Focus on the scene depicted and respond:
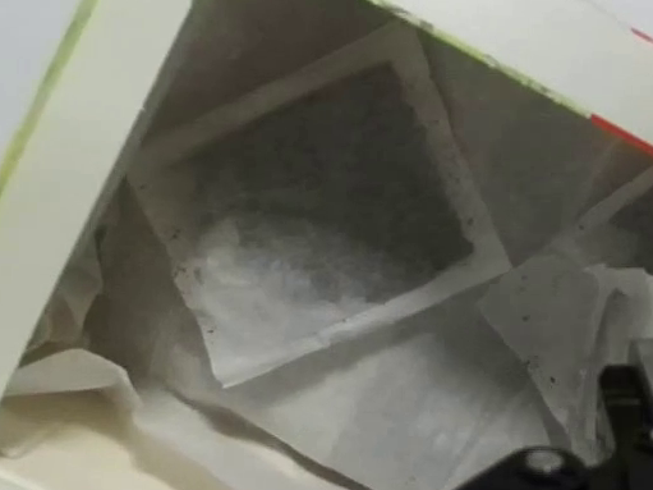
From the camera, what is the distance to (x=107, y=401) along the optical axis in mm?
225

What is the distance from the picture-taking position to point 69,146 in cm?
18.2

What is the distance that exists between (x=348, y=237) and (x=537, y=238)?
4.7cm

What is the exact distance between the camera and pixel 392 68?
8.95 inches

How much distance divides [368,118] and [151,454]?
0.093 metres

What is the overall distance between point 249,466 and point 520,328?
2.98 inches

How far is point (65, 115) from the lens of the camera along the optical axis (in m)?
0.182

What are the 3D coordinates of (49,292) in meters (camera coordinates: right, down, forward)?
(-0.049, 0.009, 0.184)

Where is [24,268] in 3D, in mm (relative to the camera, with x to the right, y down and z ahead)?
(-54, 5, 185)

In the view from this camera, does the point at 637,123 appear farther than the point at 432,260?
No

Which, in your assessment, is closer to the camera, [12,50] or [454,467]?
[454,467]

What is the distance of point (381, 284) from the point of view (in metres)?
0.234

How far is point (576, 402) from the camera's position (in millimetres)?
234

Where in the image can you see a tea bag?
[631,306]

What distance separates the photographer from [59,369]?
0.681 ft

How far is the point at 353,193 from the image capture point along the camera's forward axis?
231 mm

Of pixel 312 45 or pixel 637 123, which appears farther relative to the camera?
pixel 312 45

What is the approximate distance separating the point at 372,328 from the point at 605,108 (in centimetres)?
9.2
